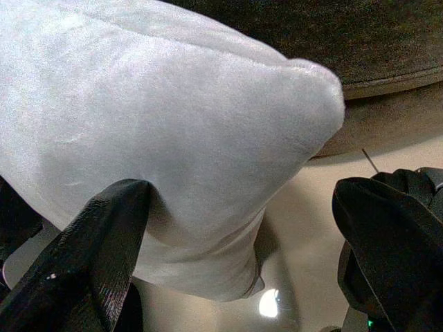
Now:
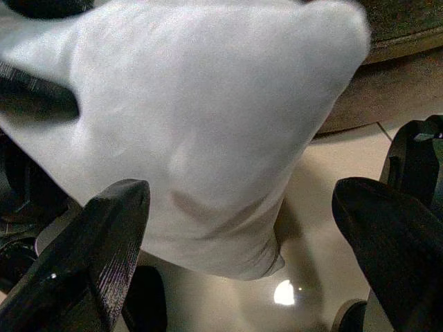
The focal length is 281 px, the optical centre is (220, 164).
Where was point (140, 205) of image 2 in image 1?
on the gripper
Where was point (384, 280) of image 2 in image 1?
on the gripper
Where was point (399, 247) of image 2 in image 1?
on the gripper
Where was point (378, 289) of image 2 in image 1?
on the gripper
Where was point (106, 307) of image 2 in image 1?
on the gripper
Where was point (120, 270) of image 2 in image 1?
on the gripper
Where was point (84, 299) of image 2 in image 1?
on the gripper
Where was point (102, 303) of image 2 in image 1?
on the gripper
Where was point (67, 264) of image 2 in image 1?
on the gripper
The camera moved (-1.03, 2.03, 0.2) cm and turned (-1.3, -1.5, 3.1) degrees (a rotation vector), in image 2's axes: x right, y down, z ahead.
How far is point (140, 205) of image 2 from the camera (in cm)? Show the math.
Same point in image 1: it moves with the camera, so can't triangulate
Depth ≈ 9.3 cm
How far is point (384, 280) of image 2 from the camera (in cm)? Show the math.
Same point in image 1: it moves with the camera, so can't triangulate
Depth ≈ 7.3 cm
